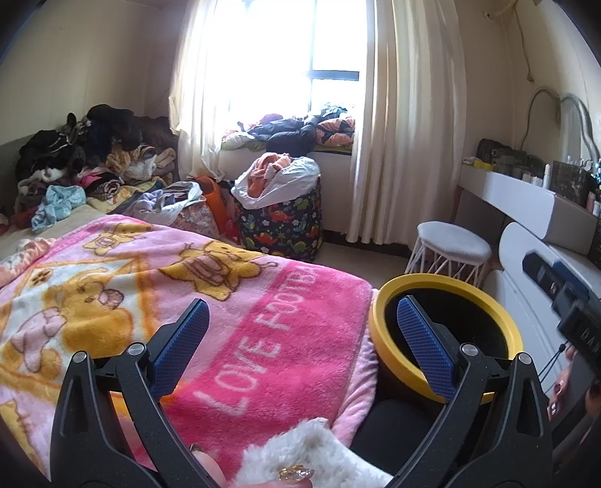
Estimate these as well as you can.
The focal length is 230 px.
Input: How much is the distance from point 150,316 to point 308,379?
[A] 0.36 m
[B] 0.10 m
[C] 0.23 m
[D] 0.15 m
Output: C
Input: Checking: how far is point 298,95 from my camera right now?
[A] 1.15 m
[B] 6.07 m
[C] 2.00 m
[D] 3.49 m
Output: C
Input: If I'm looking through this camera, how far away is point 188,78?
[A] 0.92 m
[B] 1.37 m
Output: B
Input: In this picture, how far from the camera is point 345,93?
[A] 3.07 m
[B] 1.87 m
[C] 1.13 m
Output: B
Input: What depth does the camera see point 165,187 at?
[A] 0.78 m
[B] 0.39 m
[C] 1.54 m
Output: C
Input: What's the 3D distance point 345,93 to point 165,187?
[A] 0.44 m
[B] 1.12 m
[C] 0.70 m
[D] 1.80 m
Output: D
